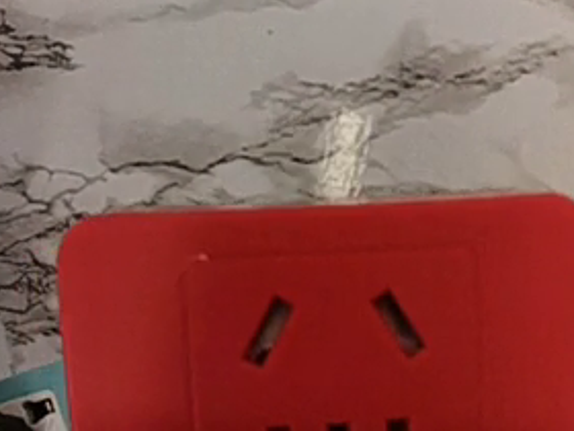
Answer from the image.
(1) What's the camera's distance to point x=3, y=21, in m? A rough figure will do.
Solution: 0.28
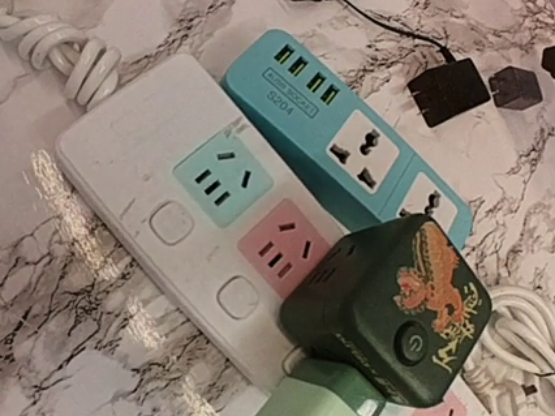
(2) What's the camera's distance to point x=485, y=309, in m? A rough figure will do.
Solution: 0.16
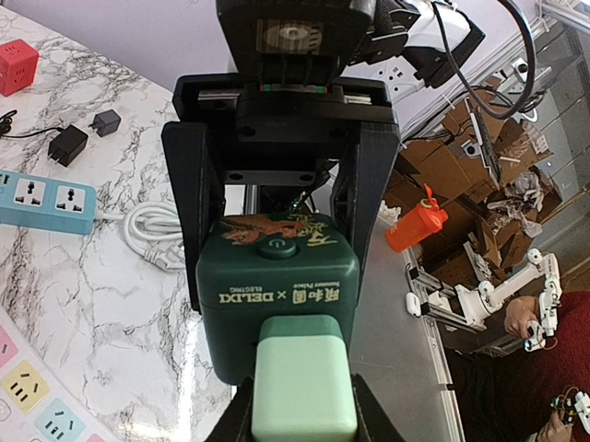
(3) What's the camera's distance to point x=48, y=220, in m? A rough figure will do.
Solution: 0.26
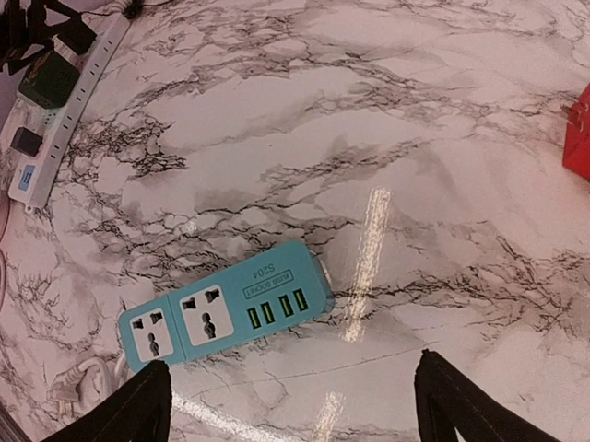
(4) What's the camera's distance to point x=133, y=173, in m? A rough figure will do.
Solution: 0.29
